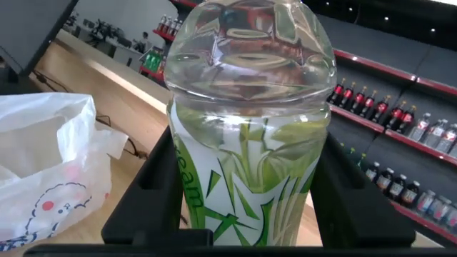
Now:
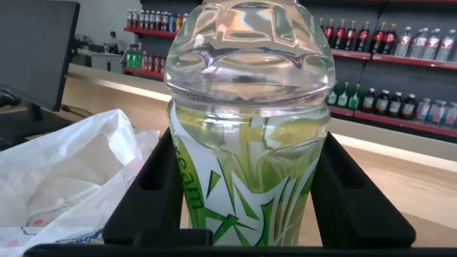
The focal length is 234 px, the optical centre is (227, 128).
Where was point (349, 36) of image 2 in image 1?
[367, 104]
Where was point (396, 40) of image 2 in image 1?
[413, 122]
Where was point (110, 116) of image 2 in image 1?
[76, 100]
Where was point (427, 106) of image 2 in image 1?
[430, 199]
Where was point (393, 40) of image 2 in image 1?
[409, 121]
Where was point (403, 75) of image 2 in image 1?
[411, 159]
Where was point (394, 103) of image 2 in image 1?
[396, 185]
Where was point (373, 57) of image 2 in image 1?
[386, 132]
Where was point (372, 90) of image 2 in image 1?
[376, 164]
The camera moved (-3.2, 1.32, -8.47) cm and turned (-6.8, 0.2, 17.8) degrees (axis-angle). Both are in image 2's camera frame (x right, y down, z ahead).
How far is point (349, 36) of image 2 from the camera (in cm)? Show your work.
Match in image 1: (367, 104)
Lens distortion: small
Without the rotation = (367, 104) rotated by (6.8, -0.2, -17.8) degrees = (351, 33)
Shift in y = 33 - 36 = -3 px, too small to triangulate
Depth ~ 163.6 cm
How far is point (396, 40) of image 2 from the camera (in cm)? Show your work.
Match in image 1: (413, 122)
Lens distortion: small
Without the rotation = (413, 122) rotated by (6.8, -0.2, -17.8) degrees = (401, 36)
Shift in x = 401 - 396 = 5 px, too small to triangulate
Depth ~ 156.1 cm
